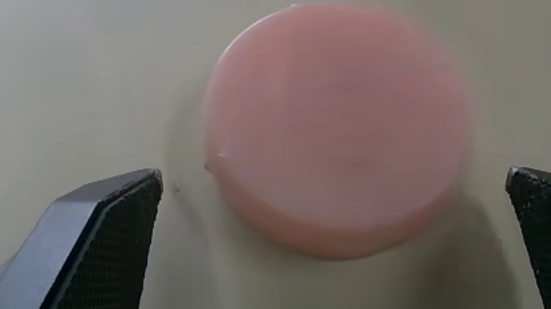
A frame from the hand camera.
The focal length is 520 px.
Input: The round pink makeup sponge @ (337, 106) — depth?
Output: 102 mm
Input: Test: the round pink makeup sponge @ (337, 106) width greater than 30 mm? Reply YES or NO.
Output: YES
